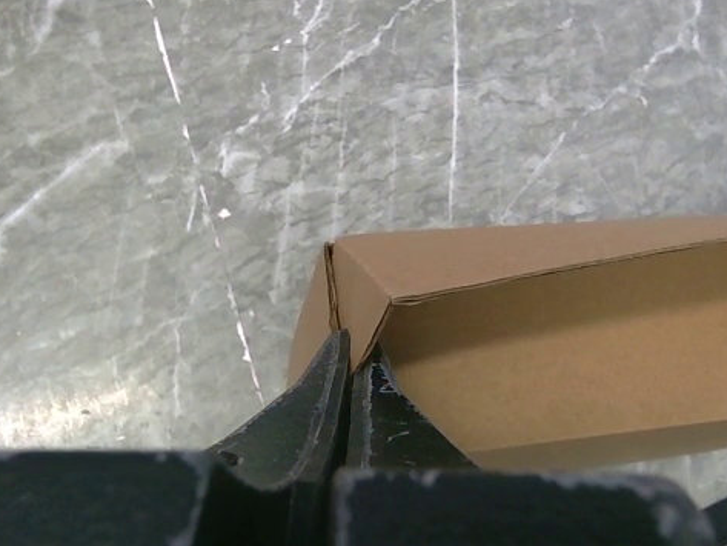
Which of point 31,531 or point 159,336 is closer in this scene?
point 31,531

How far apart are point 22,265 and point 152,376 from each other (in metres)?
0.09

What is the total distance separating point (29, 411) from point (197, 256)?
0.11m

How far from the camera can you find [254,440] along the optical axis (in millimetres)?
85

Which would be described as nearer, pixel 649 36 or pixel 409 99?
pixel 409 99

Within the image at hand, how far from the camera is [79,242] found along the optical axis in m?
0.33

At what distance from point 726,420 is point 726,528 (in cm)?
25.0

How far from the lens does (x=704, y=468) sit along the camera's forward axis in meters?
0.37

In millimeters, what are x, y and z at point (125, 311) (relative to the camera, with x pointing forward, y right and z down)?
(324, -127, 21)

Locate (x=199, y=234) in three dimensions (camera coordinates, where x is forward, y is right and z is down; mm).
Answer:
(346, -93, -22)

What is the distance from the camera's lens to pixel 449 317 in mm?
179

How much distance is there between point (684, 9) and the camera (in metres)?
0.50

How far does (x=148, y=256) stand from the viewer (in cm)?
33.6

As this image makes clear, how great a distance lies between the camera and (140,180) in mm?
348

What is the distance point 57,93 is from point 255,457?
1.131 ft

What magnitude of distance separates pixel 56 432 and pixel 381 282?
0.23m

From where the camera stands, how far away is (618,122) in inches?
17.50

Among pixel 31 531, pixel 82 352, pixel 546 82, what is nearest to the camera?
pixel 31 531

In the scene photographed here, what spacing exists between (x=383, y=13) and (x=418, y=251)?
31.5 centimetres

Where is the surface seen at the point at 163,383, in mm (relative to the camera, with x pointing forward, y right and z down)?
(317, -105, 58)

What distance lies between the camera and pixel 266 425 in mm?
90

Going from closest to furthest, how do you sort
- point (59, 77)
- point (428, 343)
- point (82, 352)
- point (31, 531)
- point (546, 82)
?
point (31, 531), point (428, 343), point (82, 352), point (59, 77), point (546, 82)

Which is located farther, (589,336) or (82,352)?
(82,352)
